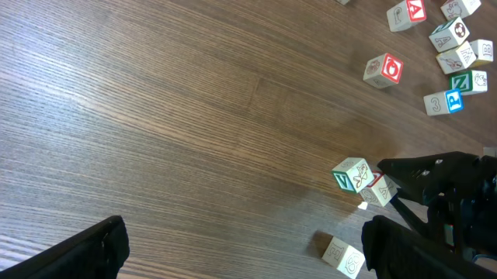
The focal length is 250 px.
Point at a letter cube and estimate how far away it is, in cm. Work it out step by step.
Pixel: (444, 103)
Edge pixels: (441, 92), (445, 113)
Span in pixels = sqrt((445 - 441)^2 + (113 - 92)^2) = 21 px
Physical span: about 2.9 cm
Distance = focal length * physical span / span in pixels = 250 * 2.9 / 21 = 34.5 cm
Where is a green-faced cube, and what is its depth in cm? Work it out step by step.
Pixel: (352, 174)
Edge pixels: (338, 183), (368, 166)
Span in pixels = sqrt((368 - 338)^2 + (183 - 166)^2) = 34 px
Physical span: about 4.0 cm
Distance = focal length * physical span / span in pixels = 250 * 4.0 / 34 = 29.4 cm
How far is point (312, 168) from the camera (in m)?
0.303
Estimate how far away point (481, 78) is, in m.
0.355
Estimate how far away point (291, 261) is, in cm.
29.0
